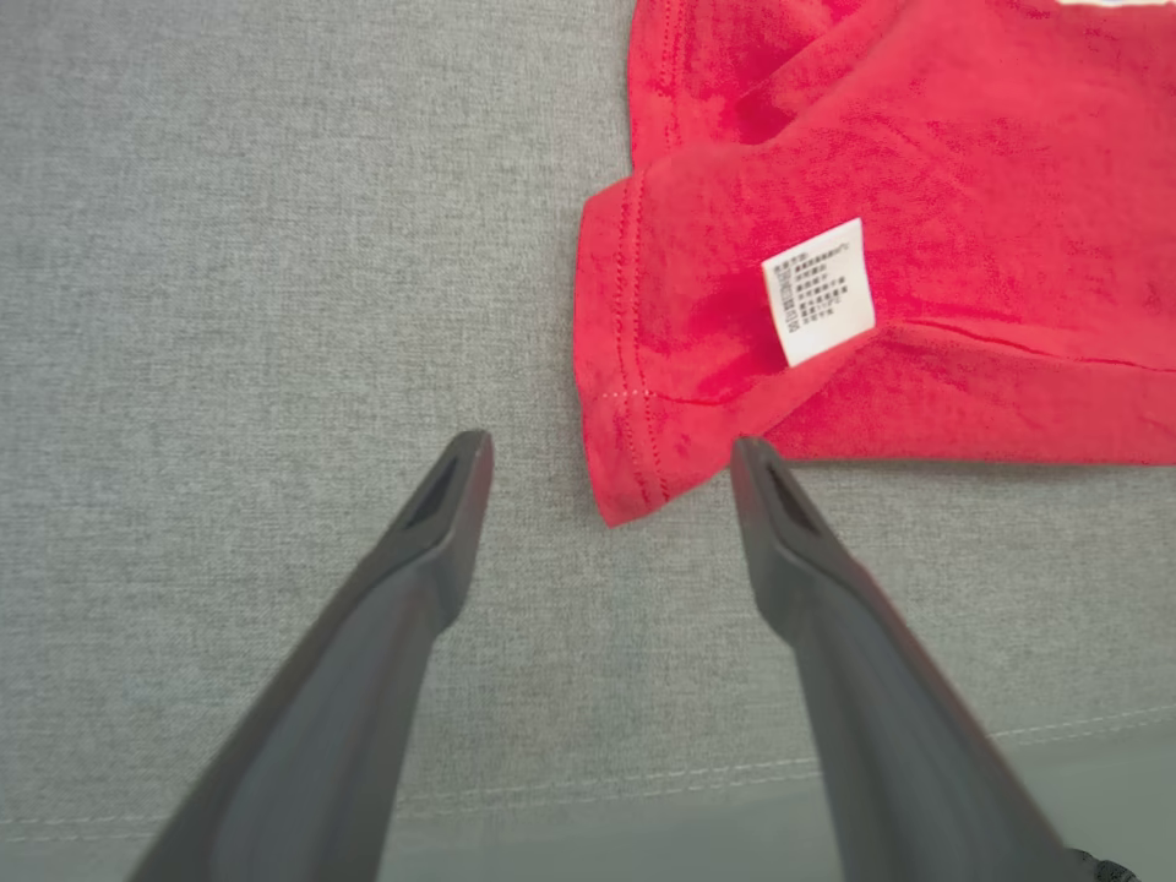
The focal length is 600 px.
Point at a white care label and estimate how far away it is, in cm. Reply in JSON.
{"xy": [818, 286], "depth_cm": 15.0}
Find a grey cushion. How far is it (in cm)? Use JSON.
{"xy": [192, 218], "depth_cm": 16.6}
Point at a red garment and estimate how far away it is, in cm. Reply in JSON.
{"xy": [1101, 188], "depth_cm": 17.7}
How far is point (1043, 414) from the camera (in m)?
0.157
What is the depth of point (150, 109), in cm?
17.2
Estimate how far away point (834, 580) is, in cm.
7.4
